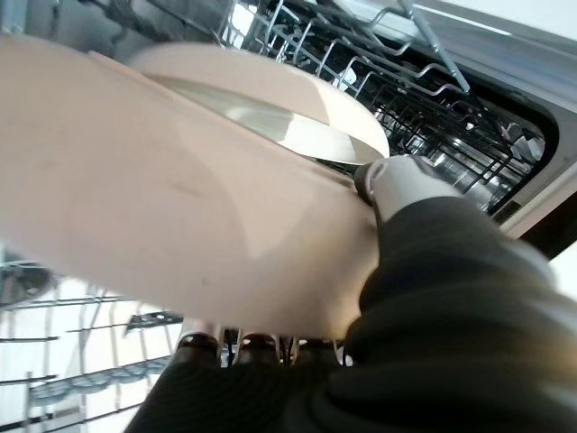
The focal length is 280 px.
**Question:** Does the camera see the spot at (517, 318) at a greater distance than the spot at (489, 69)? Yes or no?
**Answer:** no

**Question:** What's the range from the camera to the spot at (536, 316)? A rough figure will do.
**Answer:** Somewhere near 4 centimetres.

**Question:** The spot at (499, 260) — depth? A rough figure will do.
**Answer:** It's roughly 5 centimetres from the lens.

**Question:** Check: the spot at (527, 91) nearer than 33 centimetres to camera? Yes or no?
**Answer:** yes

